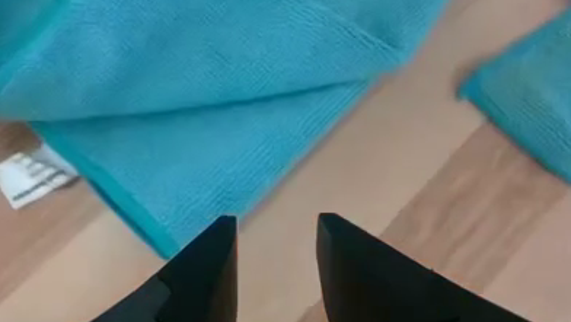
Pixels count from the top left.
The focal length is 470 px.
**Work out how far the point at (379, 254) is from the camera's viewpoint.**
8.5 centimetres

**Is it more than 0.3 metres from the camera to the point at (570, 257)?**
no

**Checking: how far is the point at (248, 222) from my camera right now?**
19.8 centimetres

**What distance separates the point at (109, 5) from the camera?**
17.7 centimetres

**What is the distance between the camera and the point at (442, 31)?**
23.3 centimetres

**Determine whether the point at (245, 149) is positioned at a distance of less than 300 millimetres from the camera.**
yes

